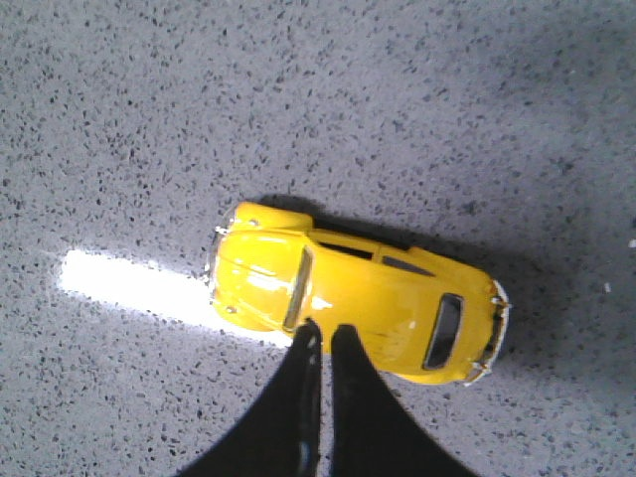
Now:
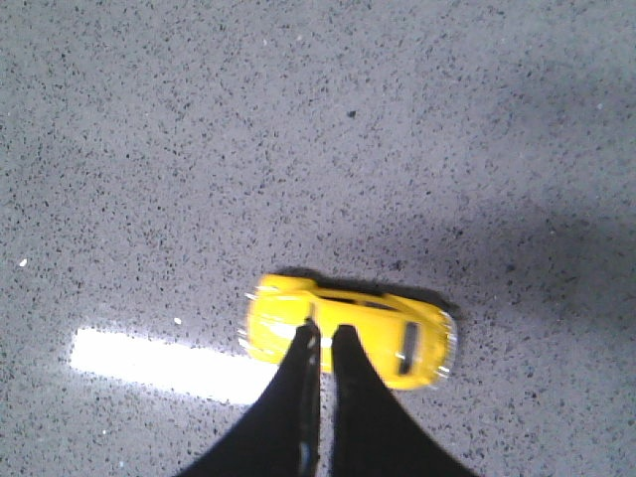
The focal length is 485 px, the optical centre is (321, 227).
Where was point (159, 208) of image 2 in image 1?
[130, 103]
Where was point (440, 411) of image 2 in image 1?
[512, 413]
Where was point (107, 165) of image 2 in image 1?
[58, 36]
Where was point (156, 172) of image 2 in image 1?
[127, 50]
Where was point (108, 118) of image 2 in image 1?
out of view
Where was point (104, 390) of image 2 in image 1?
[52, 348]
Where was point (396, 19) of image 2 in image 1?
out of view
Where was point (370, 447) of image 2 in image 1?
on the gripper
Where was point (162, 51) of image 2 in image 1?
out of view
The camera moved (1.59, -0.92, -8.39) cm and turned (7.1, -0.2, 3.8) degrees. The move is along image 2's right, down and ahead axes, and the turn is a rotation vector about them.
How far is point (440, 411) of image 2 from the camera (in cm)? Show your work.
In image 1: (512, 413)
Lens distortion: small
Corrected for the turn = (512, 413) rotated by (-7.1, 0.2, -3.8) degrees = (539, 472)
Shift in x = 539 - 440 = 99 px
Pixels from centre = 539 - 321 = 218 px
Depth = (focal length * move right - pixels from centre * move ahead) / shift = (485 * 1.59 - 218 * (-8.39)) / 99 = (771.15 - (-1829.02)) / 99 = 2600.17 / 99 = 26.3 cm
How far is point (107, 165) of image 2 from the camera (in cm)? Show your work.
In image 1: (58, 36)
Lens distortion: small
Corrected for the turn = (58, 36) rotated by (-7.1, 0.2, -3.8) degrees = (60, 120)
Shift in x = 60 - 107 = -47 px
Pixels from centre = 60 - 321 = -261 px
Depth = (focal length * move right - pixels from centre * move ahead) / shift = (485 * 1.59 - (-261) * (-8.39)) / (-47) = (771.15 - 2189.79) / (-47) = -1418.64 / (-47) = 30.2 cm
